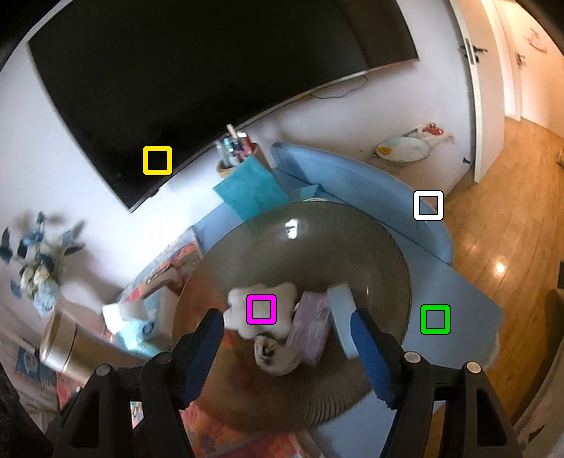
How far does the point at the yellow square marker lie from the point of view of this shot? 36.9 centimeters
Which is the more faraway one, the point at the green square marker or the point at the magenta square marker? The point at the magenta square marker
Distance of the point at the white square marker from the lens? 23.5 centimeters
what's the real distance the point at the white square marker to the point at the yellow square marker 44.3 centimeters
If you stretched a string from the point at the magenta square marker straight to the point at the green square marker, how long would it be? 20.4 centimeters
